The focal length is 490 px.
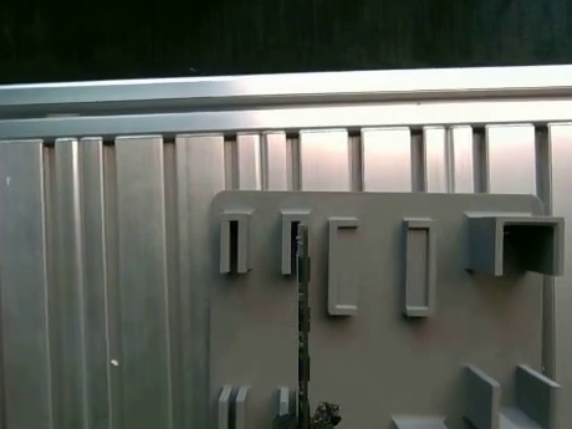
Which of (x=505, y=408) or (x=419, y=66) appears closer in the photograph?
(x=505, y=408)

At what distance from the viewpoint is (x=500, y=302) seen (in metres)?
0.310

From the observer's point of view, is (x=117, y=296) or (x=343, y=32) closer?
(x=117, y=296)

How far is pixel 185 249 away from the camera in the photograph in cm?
31.4

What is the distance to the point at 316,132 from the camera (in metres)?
0.318

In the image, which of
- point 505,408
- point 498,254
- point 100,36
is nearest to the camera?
point 498,254

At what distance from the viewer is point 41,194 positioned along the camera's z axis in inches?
12.37

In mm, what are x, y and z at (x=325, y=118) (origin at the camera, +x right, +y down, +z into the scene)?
(25, -61, 317)

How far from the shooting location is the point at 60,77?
1146 millimetres

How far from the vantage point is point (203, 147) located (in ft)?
1.037

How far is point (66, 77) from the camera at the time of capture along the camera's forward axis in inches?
45.11

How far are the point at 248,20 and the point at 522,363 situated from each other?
1.036 metres

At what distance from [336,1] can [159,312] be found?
103.7cm

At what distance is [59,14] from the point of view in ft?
3.776

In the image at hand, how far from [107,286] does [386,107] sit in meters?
0.213

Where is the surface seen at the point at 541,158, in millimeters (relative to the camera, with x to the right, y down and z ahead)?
(164, -36, 321)

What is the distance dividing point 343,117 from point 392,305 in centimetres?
12.2

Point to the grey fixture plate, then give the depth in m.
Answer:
(383,357), 0.309 m
